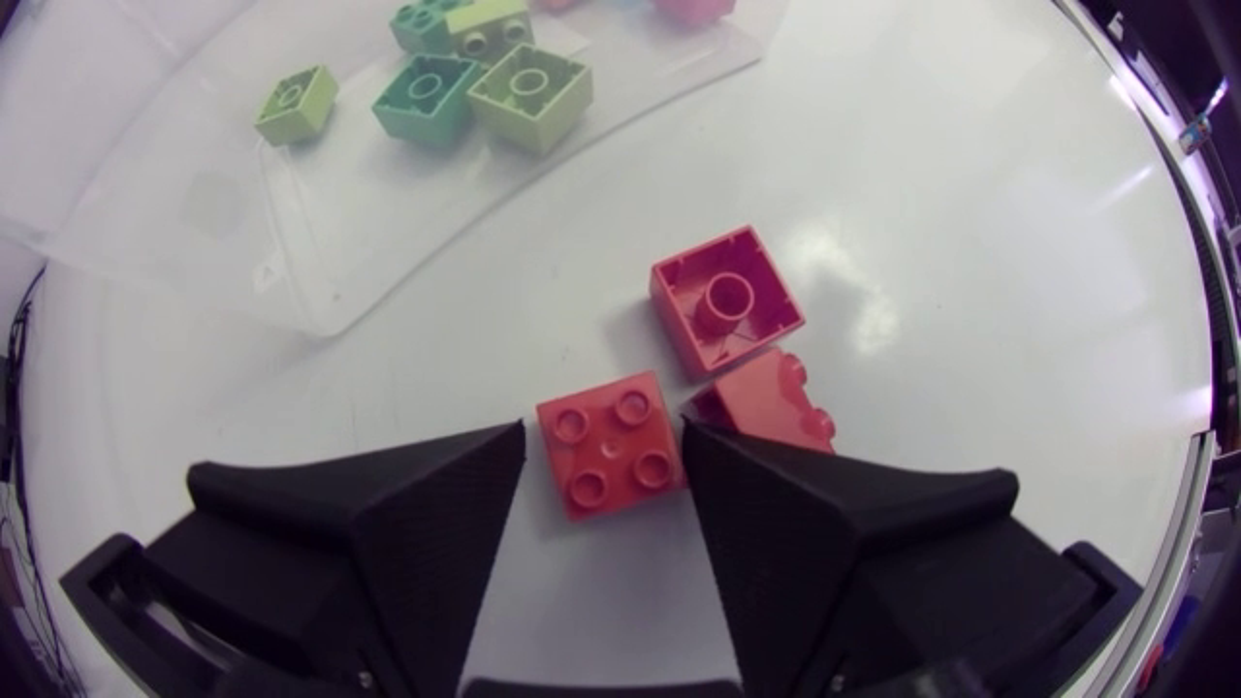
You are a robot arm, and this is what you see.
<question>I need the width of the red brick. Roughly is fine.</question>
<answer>I'd put it at 31 millimetres.</answer>
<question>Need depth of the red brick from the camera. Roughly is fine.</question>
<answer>About 103 millimetres.</answer>
